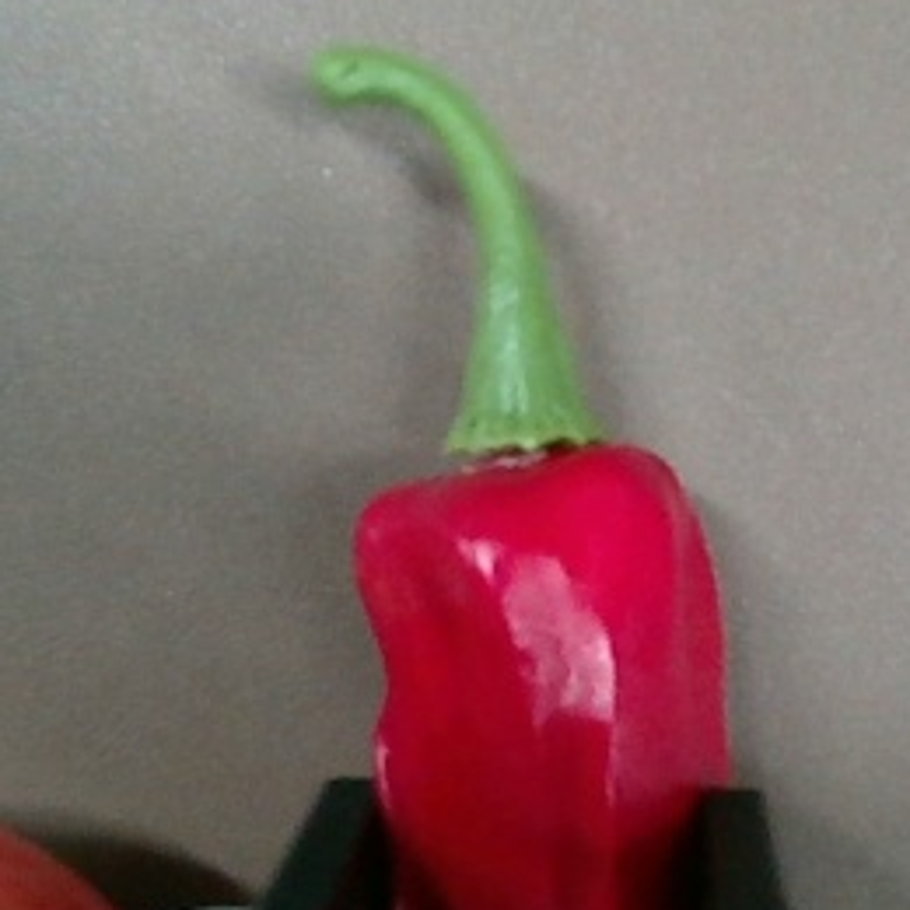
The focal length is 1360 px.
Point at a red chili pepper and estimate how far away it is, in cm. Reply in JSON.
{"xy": [533, 579], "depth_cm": 13.8}
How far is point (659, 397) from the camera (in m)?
0.17
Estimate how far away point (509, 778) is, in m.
0.14
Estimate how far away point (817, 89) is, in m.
0.17
